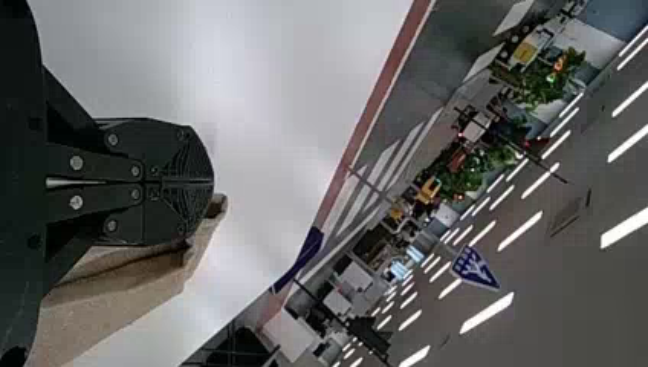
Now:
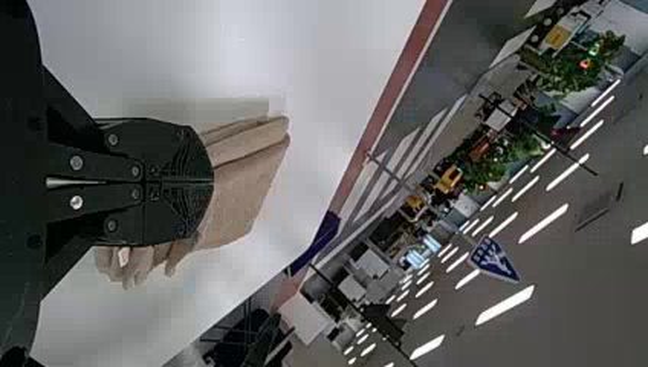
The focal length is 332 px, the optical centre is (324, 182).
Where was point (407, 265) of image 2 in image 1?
[391, 276]
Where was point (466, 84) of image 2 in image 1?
[442, 98]
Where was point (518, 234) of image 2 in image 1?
[497, 242]
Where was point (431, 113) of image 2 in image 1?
[409, 127]
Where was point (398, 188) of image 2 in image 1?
[379, 201]
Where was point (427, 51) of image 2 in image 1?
[403, 67]
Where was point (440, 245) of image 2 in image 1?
[423, 255]
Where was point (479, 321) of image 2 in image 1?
[463, 330]
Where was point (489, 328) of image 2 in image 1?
[473, 336]
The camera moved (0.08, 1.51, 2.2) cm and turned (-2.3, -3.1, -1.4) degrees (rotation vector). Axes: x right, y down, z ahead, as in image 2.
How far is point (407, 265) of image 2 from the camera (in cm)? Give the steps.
Same point in image 1: (391, 276)
Lens distortion: small
With the camera's turn undone = (391, 276) rotated by (2.3, 3.1, 1.4) degrees = (407, 265)
Parallax in x = 407 - 407 = 0 px, too small to triangulate
Depth by eye: about 944.3 cm
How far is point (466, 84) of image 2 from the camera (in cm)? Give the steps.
Same point in image 1: (442, 98)
Lens distortion: small
With the camera's turn undone = (442, 98) rotated by (2.3, 3.1, 1.4) degrees = (466, 85)
Parallax in y = 85 - 84 = 1 px, too small to triangulate
Depth by eye: about 536.5 cm
